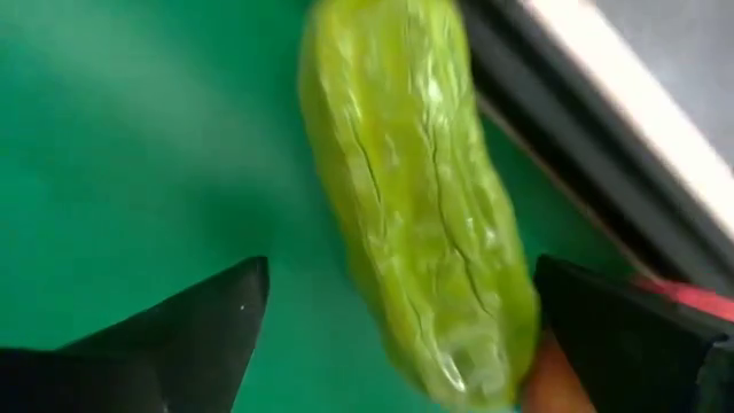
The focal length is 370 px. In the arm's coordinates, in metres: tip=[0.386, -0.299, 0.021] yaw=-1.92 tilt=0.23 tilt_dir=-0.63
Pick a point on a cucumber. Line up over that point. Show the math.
Cucumber: pixel (419, 196)
Where the gripper would land: (410, 271)
Error right in the picture: about -0.002 m
Error up in the picture: about 0.025 m
Picture right, in the arm's axes = (cos(yaw), sin(yaw)) = (cos(-1.92), sin(-1.92)) = (-0.342, -0.940)
Picture up, in the arm's axes = (-sin(yaw), cos(yaw)) = (0.940, -0.342)
Move = error right * picture right + error up * picture up = -0.002 * (-0.342, -0.940) + 0.025 * (0.940, -0.342) = (0.024, -0.007) m
New position = tip + move = (0.386, -0.299) + (0.024, -0.007) = (0.410, -0.306) m
Distance to move = sqrt(0.024^2 + (-0.007)^2) = 0.025 m
Lined up already (within 0.02 m)? 0.025 >= 0.02, so no
